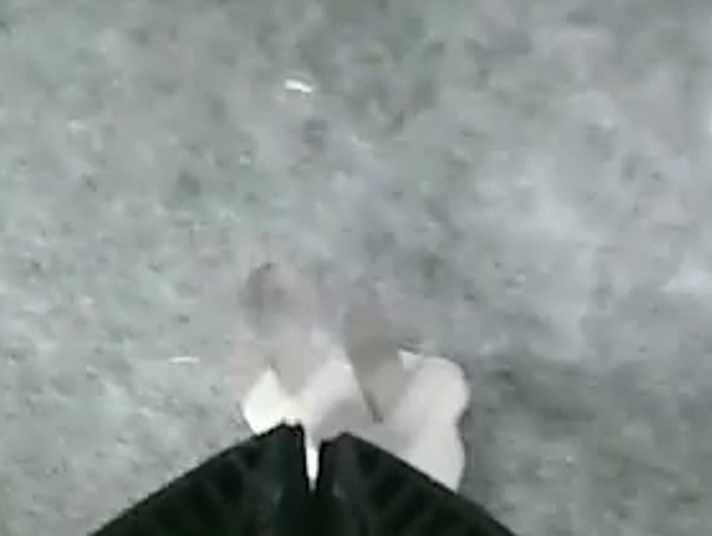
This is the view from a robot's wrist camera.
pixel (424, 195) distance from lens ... 0.12 m
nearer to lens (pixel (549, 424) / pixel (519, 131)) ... pixel (519, 131)
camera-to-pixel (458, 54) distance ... 0.11 m
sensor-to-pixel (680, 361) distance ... 0.13 m
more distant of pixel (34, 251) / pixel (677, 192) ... pixel (34, 251)
